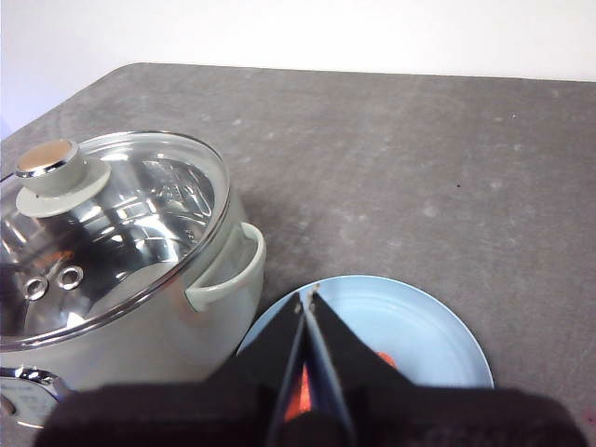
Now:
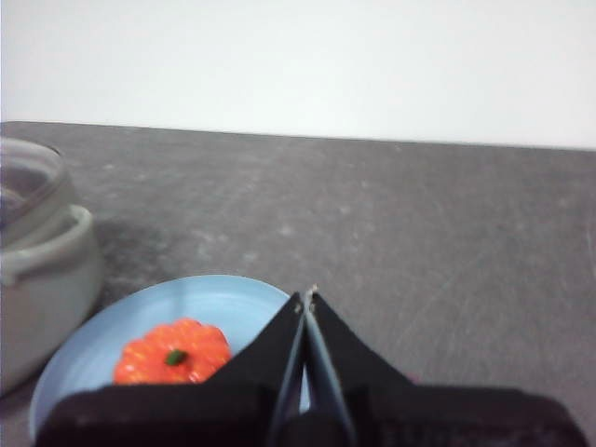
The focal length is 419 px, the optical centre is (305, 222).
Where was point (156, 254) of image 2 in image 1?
[300, 235]
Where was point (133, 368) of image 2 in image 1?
hidden
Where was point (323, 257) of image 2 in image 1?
[476, 249]
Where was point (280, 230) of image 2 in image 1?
[424, 210]
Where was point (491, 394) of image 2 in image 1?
on the gripper
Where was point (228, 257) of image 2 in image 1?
[372, 243]
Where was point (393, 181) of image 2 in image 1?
[553, 143]
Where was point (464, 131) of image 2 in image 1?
out of view
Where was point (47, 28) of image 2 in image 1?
out of view
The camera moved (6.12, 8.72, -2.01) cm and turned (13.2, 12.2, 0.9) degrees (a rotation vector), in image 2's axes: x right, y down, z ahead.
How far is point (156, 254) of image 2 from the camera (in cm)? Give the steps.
Match in image 1: (300, 235)
Lens distortion: small
Without the rotation = (300, 235) rotated by (-13.2, -12.2, -0.9) degrees = (208, 337)
Disparity in y = 337 − 254 = 83 px
Pixels from centre = 337 − 222 = 115 px
Depth = (focal length × move down − pixels from centre × move ahead) ÷ disparity = (419 × 8.72 − 115 × (-2.01)) ÷ 83 = (3653.68 − (-231.15)) ÷ 83 = 3884.83 ÷ 83 = 46.8 cm
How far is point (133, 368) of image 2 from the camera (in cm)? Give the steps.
Match in image 1: hidden, so can't triangulate
Depth ≈ 26.2 cm
